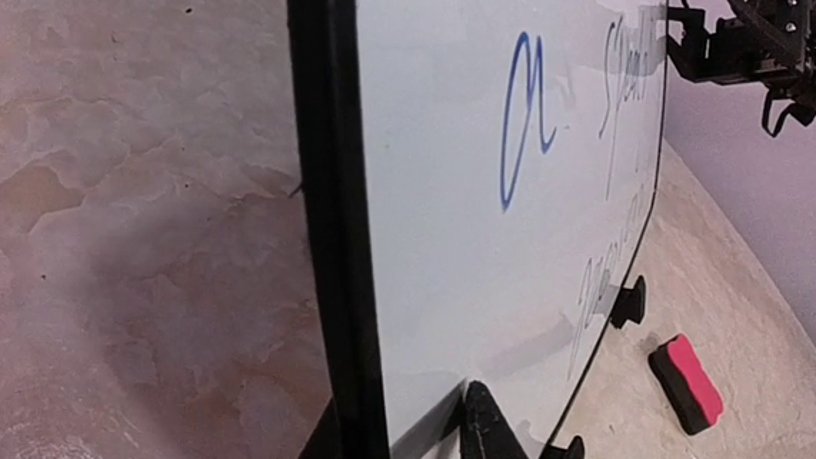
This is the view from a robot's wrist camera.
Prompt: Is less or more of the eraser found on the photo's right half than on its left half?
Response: more

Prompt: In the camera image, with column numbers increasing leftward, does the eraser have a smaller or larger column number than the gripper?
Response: smaller

